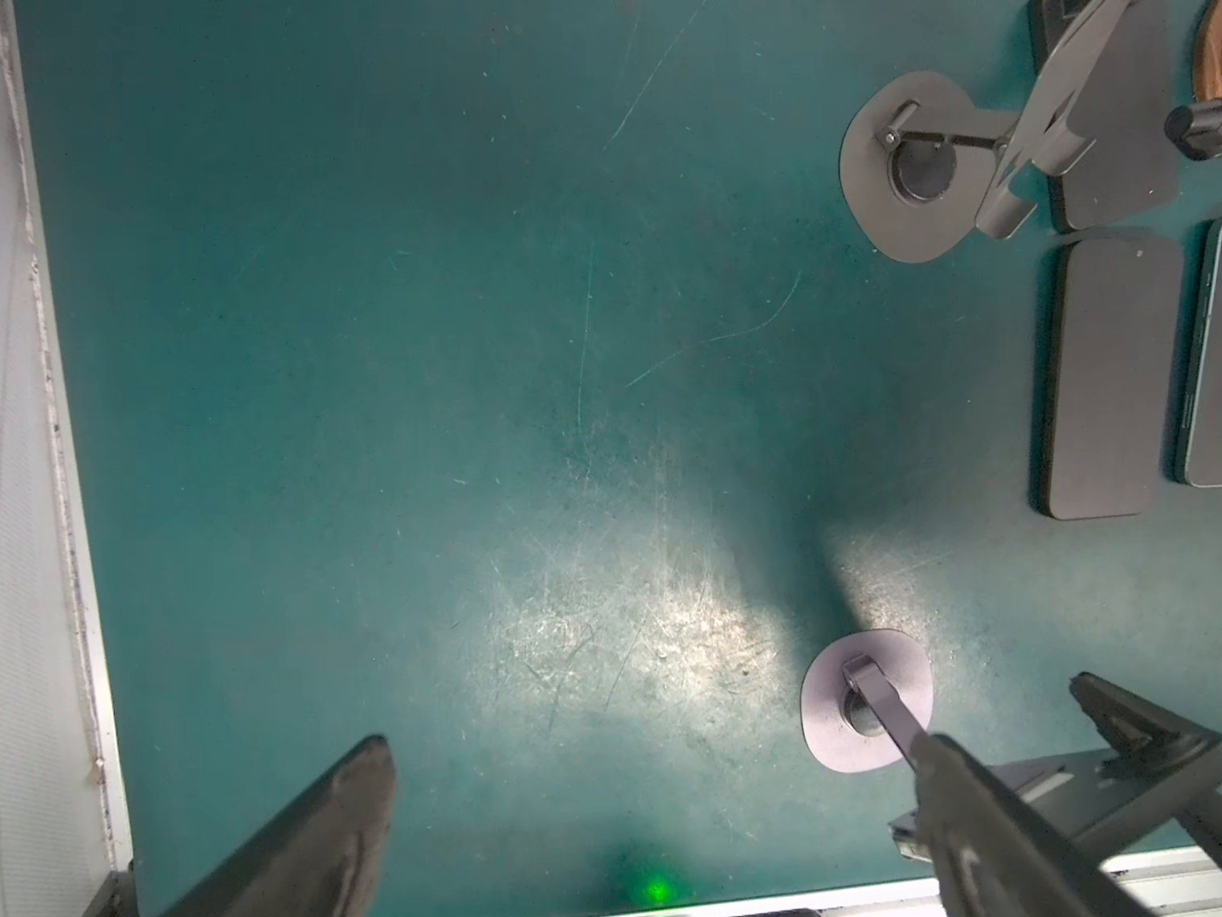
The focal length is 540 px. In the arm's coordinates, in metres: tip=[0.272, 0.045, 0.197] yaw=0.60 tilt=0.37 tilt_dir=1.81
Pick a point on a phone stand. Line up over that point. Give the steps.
Phone stand: pixel (826, 718)
Going straight down, the gripper lands at: (600, 526)
Error right in the image ≈ 0.130 m
Error up in the image ≈ -0.112 m
Image right, in the arm's axes = (cos(yaw), sin(yaw)) = (cos(0.60), sin(0.60)) = (0.825, 0.565)
Image up, in the arm's axes = (-sin(yaw), cos(yaw)) = (-0.565, 0.825)
Move = error right × image right + error up × image up = 0.130 × (0.825, 0.565) + (-0.112) × (-0.565, 0.825) = (0.171, -0.019) m
New position = tip + move = (0.272, 0.045) + (0.171, -0.019) = (0.443, 0.026) m
Distance to move = √(0.171² + (-0.019)²) = 0.172 m
Lined up already (within 0.02 m)? 0.172 ≥ 0.02, so no
